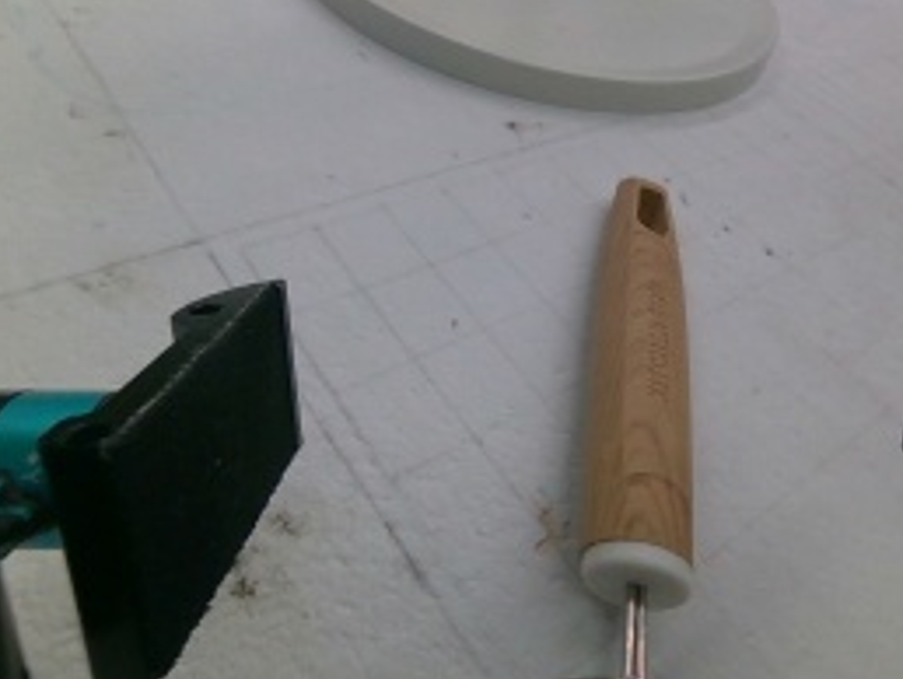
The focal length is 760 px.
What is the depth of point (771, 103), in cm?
30.1
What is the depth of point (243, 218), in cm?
19.2
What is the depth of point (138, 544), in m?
0.064
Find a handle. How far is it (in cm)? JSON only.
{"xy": [638, 453], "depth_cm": 14.5}
